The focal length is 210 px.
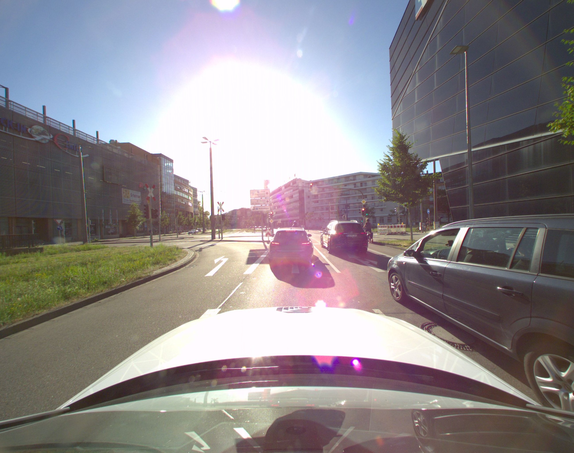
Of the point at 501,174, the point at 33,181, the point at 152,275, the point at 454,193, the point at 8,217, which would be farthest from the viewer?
the point at 33,181

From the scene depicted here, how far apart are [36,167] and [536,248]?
61550 mm

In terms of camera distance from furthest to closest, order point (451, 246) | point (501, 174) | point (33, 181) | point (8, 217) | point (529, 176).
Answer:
point (33, 181), point (8, 217), point (501, 174), point (529, 176), point (451, 246)

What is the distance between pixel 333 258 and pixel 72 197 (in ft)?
194

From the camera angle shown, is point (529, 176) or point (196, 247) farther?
point (196, 247)

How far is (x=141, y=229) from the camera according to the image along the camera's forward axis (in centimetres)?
6500

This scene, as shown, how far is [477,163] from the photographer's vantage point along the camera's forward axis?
1383cm

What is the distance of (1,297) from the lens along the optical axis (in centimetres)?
462

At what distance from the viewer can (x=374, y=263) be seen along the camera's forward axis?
8.73 metres

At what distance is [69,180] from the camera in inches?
1744

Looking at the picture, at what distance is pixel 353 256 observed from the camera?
33.3ft

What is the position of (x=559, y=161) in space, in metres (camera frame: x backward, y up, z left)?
(-9.53, 2.78, -11.93)

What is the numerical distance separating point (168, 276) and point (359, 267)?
6.56 metres

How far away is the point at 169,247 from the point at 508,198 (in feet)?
69.8

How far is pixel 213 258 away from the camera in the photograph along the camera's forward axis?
36.1 feet

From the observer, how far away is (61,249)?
58.0 ft

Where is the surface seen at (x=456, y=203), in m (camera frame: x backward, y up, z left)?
(-15.70, 1.55, -12.10)

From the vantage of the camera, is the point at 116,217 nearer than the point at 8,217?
No

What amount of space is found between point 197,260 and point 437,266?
409 inches

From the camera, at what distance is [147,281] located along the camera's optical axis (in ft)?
21.7

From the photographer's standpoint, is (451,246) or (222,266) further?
(222,266)

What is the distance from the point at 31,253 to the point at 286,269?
20211mm

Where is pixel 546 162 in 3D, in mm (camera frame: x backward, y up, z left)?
(-9945, 2895, -11821)
